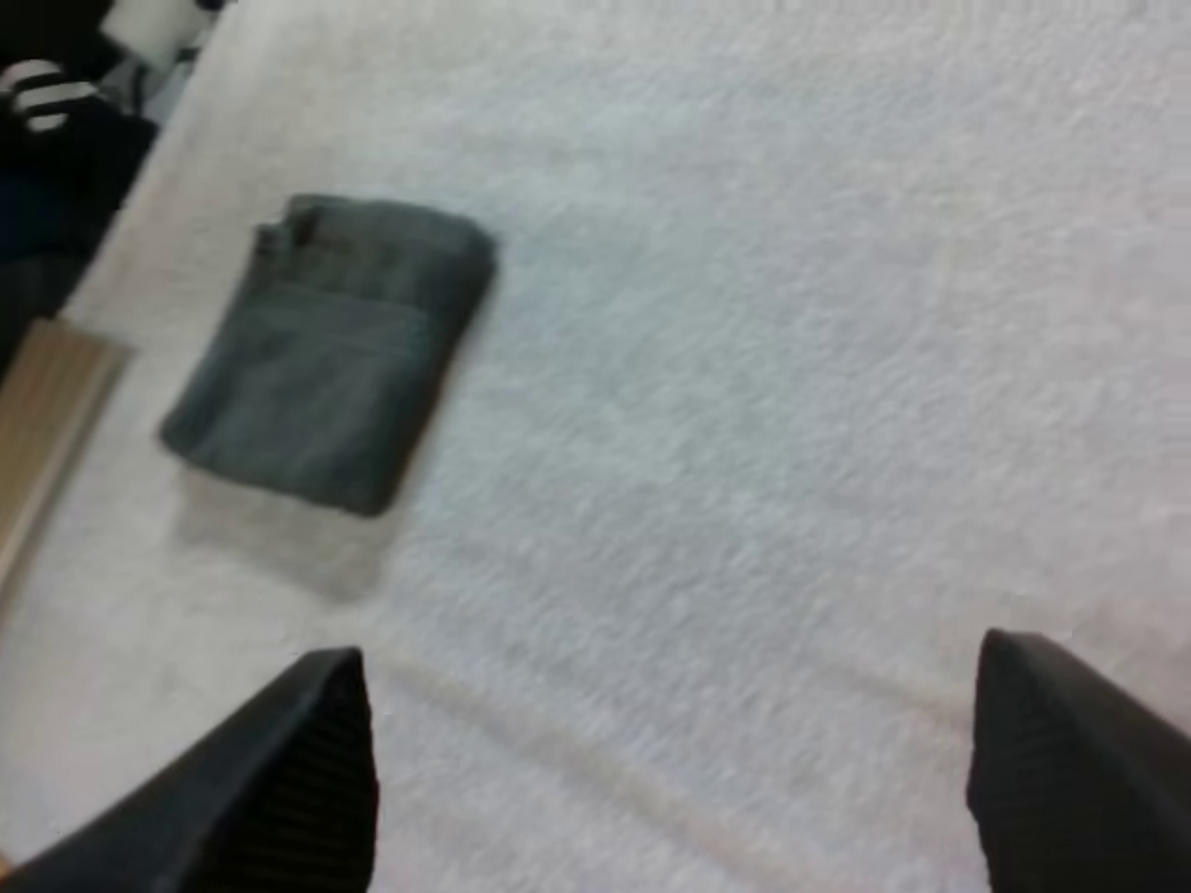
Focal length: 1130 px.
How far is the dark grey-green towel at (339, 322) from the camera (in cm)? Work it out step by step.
Physical size ≈ 14.2 cm
Edges: (266, 489), (393, 203)
Size in pixels = sqrt((393 - 266)^2 + (489 - 203)^2) = 313 px
Distance = focal length * physical size / size in pixels = 1130 * 14.2 / 313 = 51.3 cm
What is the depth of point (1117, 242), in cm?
37.8
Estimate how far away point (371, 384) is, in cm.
49.6
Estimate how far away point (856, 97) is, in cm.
43.6
